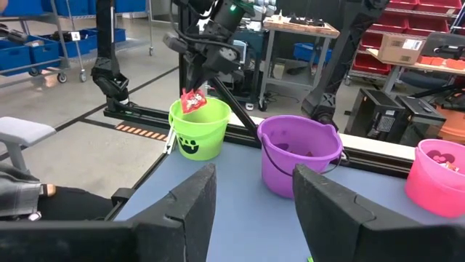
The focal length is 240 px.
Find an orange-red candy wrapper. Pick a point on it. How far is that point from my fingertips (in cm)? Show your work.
Where the fingertips would meet: at (256, 172), depth ≈ 10.9 cm
Orange-red candy wrapper: at (192, 99), depth ≈ 52.4 cm
Ahead = object depth - fingertip depth = 52.4 - 10.9 = 41.5 cm
Right of the fingertips ≈ -10.2 cm
Down from the fingertips ≈ -9.2 cm
Distance = √(ahead² + right² + down²) = √(41.5² + (-10.2)² + (-9.2)²) = 43.7 cm
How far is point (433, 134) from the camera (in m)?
2.05
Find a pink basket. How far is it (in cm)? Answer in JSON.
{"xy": [434, 185], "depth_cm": 46.9}
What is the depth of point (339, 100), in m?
3.33
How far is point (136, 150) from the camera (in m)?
1.97
